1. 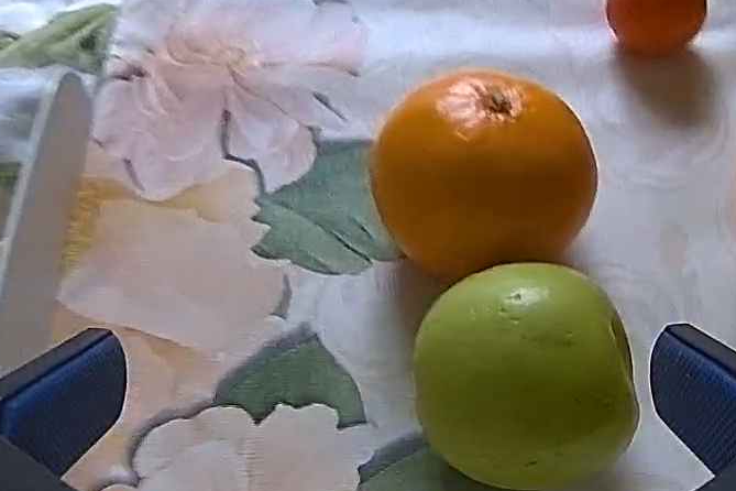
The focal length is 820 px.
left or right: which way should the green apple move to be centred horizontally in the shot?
left
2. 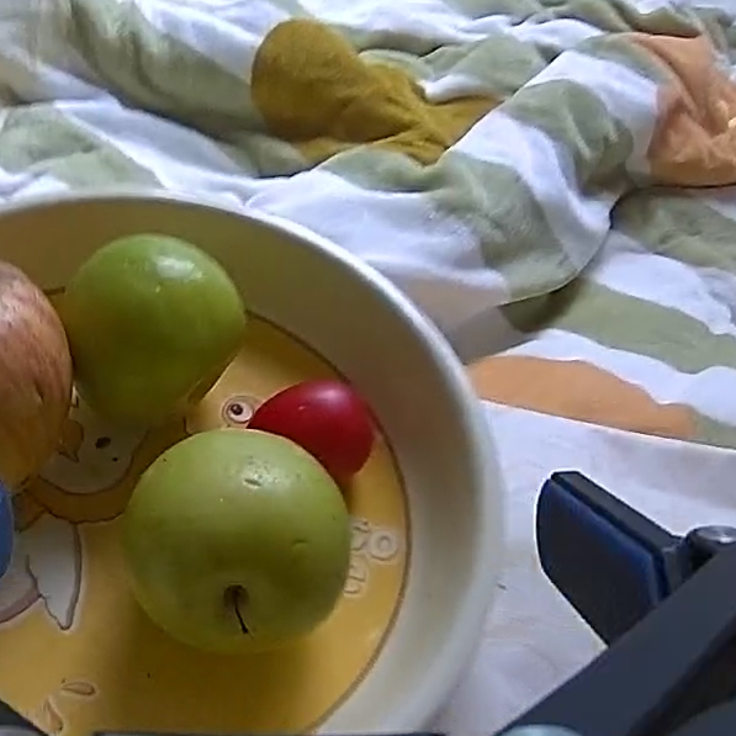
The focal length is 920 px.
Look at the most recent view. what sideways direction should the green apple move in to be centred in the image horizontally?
right
